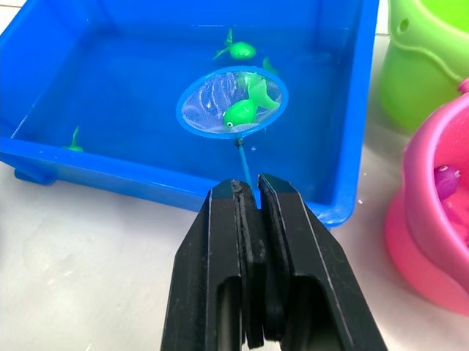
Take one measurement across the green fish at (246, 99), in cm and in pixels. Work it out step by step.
Actual size ≈ 3.5 cm
Endpoints: (223, 114), (266, 88)
Size in pixels = sqrt((266 - 223)^2 + (114 - 88)^2) = 50 px
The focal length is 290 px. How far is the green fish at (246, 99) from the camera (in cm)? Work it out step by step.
Depth = focal length * actual size / size in pixels = 290 * 3.5 / 50 = 20.3 cm
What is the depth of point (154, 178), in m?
0.16
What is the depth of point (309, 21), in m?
0.24
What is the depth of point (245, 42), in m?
0.26
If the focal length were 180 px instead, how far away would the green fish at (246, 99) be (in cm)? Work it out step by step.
Depth = focal length * actual size / size in pixels = 180 * 3.5 / 50 = 12.6 cm
